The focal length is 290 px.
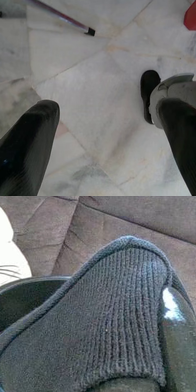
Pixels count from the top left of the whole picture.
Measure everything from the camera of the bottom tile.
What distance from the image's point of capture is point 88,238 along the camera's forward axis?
102.3 cm

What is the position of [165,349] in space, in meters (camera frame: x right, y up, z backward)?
(0.015, -0.012, -0.062)

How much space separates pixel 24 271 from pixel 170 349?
77.4 centimetres

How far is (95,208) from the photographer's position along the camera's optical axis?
1039 millimetres

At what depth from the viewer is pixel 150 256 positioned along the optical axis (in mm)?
98

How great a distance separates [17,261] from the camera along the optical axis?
0.78 m

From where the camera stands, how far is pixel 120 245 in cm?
10.4

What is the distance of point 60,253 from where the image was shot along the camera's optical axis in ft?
3.42

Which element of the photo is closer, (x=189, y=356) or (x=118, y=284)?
(x=189, y=356)

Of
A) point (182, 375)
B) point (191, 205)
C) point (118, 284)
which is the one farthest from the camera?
point (191, 205)

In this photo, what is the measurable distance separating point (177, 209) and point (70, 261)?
401 mm

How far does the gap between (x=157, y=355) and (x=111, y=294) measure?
25 millimetres

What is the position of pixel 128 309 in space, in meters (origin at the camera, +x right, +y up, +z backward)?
(0.007, -0.004, -0.071)

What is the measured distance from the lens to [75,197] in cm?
104.5

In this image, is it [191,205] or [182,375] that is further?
[191,205]

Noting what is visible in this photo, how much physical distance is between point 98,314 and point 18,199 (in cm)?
103.0

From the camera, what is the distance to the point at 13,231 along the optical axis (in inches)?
39.41
